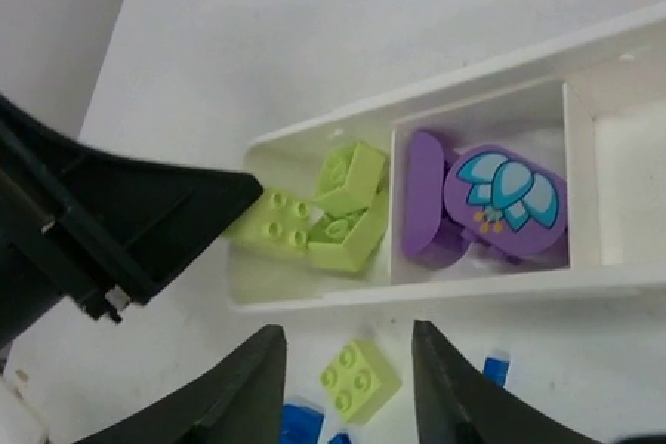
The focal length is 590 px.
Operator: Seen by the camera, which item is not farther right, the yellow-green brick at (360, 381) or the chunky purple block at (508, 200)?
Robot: The yellow-green brick.
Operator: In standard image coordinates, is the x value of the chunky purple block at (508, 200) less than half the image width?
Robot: No.
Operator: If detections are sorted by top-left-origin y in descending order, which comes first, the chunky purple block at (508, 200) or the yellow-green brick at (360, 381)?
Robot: The yellow-green brick.
